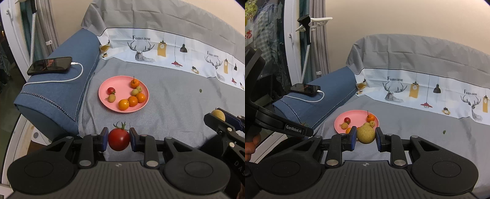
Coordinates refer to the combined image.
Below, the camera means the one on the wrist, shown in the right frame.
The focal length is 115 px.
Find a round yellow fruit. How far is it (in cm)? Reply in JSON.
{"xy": [365, 134], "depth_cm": 12.7}
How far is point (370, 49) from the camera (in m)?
0.797
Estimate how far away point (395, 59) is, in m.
0.756
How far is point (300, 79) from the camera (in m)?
1.113
